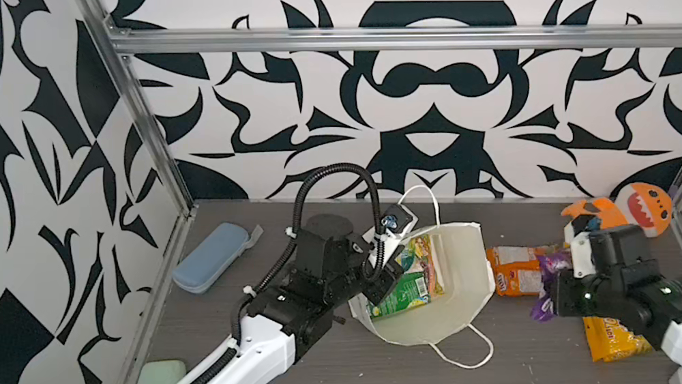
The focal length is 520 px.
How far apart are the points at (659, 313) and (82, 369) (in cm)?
91.7
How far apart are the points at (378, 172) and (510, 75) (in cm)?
36.9
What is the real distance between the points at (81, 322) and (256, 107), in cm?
52.7
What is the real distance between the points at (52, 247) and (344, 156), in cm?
59.4
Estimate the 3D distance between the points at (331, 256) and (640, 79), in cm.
78.5
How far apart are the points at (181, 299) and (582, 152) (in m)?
0.933
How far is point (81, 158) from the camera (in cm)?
90.5
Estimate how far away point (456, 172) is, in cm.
123.3
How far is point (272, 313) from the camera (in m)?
0.583
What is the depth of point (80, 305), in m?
0.900
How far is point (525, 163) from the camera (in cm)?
120.7
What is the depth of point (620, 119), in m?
1.116
